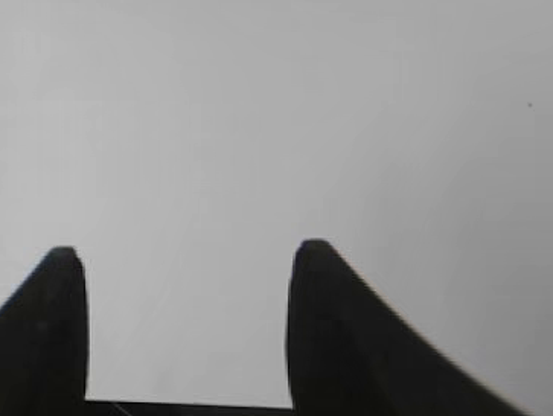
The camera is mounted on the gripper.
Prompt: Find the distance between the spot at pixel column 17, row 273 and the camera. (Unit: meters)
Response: Close to 0.396 meters.

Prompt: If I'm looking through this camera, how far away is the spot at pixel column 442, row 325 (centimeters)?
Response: It's 40.4 centimeters away.

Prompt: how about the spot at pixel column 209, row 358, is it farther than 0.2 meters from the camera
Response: Yes.

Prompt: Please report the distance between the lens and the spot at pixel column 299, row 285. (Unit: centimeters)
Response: Around 11.0 centimeters.

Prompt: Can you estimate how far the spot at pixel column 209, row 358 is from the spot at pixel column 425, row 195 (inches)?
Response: That's roughly 5.6 inches.

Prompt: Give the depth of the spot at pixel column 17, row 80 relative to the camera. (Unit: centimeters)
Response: 40.6 centimeters or so.

